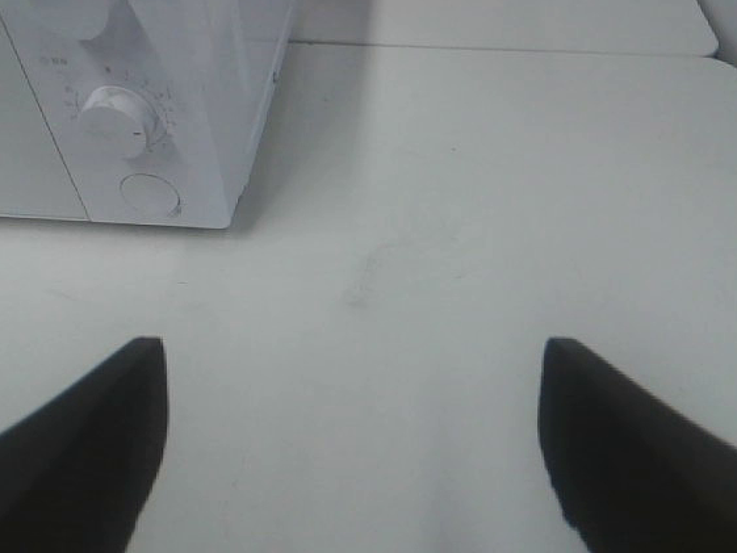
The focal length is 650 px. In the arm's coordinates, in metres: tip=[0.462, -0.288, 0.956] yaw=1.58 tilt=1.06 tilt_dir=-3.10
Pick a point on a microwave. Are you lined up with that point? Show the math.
Microwave: pixel (109, 53)
Going straight down, the gripper lands: below the picture
Error right in the picture ≈ -0.125 m
Error up in the picture ≈ 0.222 m
Picture right, in the arm's axes = (cos(yaw), sin(yaw)) = (cos(1.58), sin(1.58)) = (-0.009, 1.000)
Picture up, in the arm's axes = (-sin(yaw), cos(yaw)) = (-1.000, -0.009)
Move = error right × picture right + error up × picture up = -0.125 × (-0.009, 1.000) + 0.222 × (-1.000, -0.009) = (-0.221, -0.127) m
Target = tip + move = (0.462, -0.288) + (-0.221, -0.127) = (0.241, -0.415) m
Length of the move = √((-0.221)² + (-0.127)²) = 0.255 m
Lined up (within 0.02 m)? 0.255 ≥ 0.02, so no
